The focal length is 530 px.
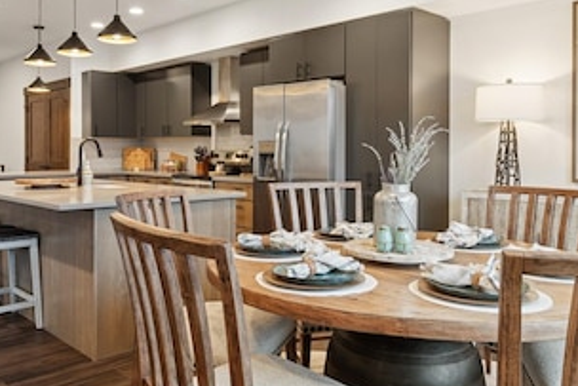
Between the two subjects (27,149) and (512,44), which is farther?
(27,149)

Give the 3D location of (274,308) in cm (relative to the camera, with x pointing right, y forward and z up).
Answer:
(-4, 139, -29)

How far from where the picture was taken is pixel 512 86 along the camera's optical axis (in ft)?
12.2

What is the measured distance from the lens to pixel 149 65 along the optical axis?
21.7 ft

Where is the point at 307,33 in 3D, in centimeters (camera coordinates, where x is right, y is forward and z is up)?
(15, 460, 142)

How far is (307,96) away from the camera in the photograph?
447 cm

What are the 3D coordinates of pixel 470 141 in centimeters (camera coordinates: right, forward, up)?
(142, 430, 42)

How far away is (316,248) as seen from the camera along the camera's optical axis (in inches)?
71.5

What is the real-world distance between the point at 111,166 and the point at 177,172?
1183 mm

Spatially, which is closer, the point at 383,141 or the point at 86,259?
the point at 86,259

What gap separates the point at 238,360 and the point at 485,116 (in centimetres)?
319

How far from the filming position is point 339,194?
2.86 m

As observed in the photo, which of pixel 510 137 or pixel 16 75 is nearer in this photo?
pixel 510 137

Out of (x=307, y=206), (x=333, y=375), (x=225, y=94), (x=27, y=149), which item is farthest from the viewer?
(x=27, y=149)

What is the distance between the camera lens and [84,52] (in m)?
3.81

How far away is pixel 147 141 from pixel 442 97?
4.66 m

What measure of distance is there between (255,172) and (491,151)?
2055 millimetres

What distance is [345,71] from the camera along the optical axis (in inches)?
171

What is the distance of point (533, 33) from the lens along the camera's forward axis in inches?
154

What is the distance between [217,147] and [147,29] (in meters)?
1.71

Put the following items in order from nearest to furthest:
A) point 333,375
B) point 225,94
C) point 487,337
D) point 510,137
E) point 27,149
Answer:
point 487,337 < point 333,375 < point 510,137 < point 225,94 < point 27,149

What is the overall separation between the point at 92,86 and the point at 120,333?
4.72 metres

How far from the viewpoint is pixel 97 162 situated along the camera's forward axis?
7354 mm
